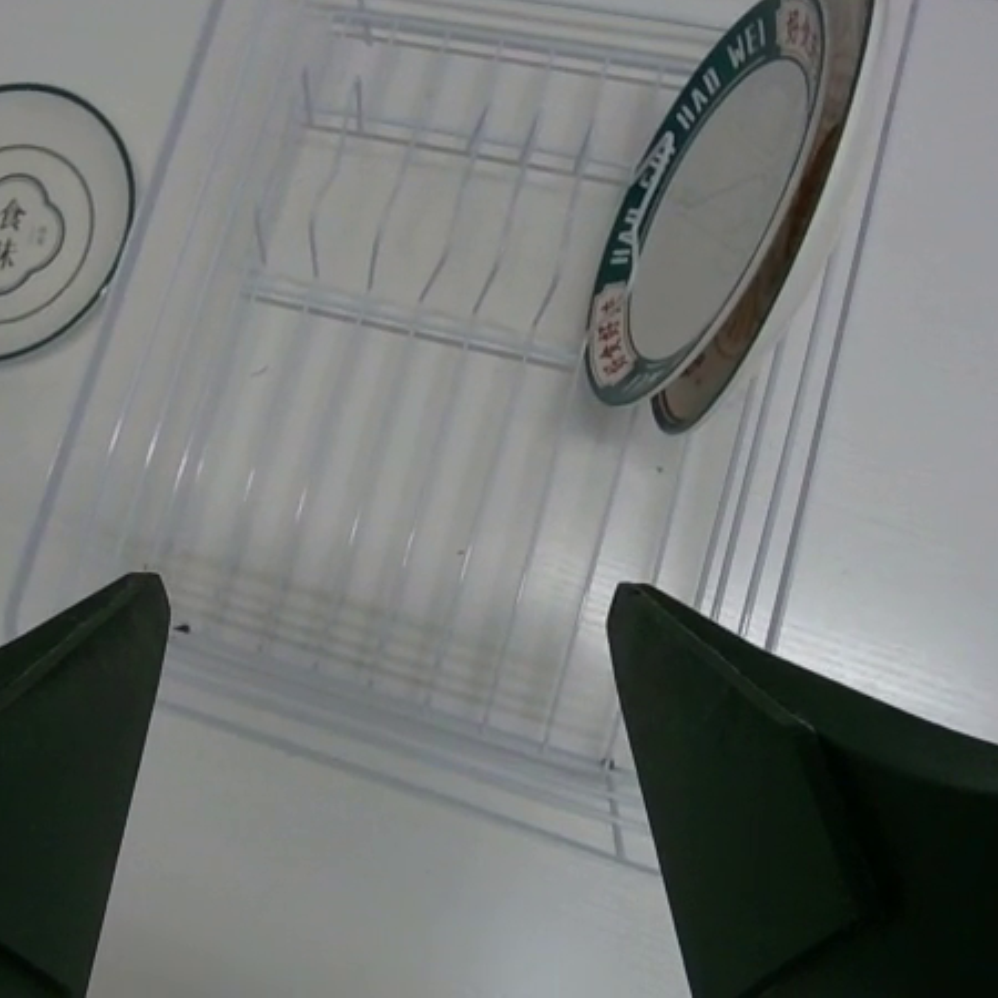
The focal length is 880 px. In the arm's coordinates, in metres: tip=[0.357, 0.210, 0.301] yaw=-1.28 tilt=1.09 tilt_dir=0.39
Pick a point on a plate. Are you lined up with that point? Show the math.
Plate: pixel (704, 209)
Where the gripper would land if lowered straight down: (503, 651)
Error right in the image ≈ 0.100 m
Error up in the image ≈ 0.189 m
Image right, in the arm's axes = (cos(yaw), sin(yaw)) = (cos(-1.28), sin(-1.28)) = (0.287, -0.958)
Image up, in the arm's axes = (-sin(yaw), cos(yaw)) = (0.958, 0.287)
Move = error right × image right + error up × image up = 0.100 × (0.287, -0.958) + 0.189 × (0.958, 0.287) = (0.210, -0.042) m
New position = tip + move = (0.357, 0.210) + (0.210, -0.042) = (0.567, 0.168) m
Distance to move = √(0.210² + (-0.042)²) = 0.214 m
Lined up (within 0.02 m)? 0.214 ≥ 0.02, so no
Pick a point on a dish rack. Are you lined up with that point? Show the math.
Dish rack: pixel (340, 426)
Where the gripper would land if lowered straight down: (503, 651)
Error right in the image ≈ -0.085 m
Error up in the image ≈ 0.123 m
Image right, in the arm's axes = (cos(yaw), sin(yaw)) = (cos(-1.28), sin(-1.28)) = (0.287, -0.958)
Image up, in the arm's axes = (-sin(yaw), cos(yaw)) = (0.958, 0.287)
Move = error right × image right + error up × image up = -0.085 × (0.287, -0.958) + 0.123 × (0.958, 0.287) = (0.093, 0.117) m
New position = tip + move = (0.357, 0.210) + (0.093, 0.117) = (0.450, 0.327) m
Distance to move = √(0.093² + 0.117²) = 0.149 m
Lined up (within 0.02 m)? 0.149 ≥ 0.02, so no
